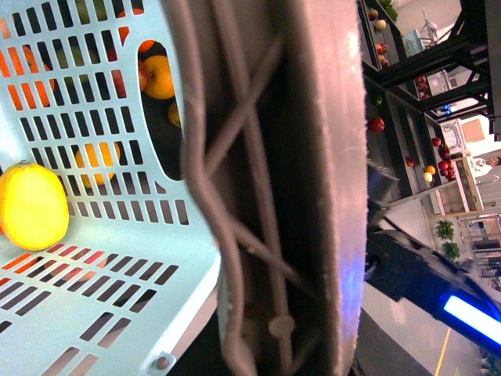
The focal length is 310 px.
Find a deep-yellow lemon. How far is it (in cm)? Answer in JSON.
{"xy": [31, 205], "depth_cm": 27.2}
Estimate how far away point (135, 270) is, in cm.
25.7
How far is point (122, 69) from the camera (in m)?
0.242
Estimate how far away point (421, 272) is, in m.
0.294
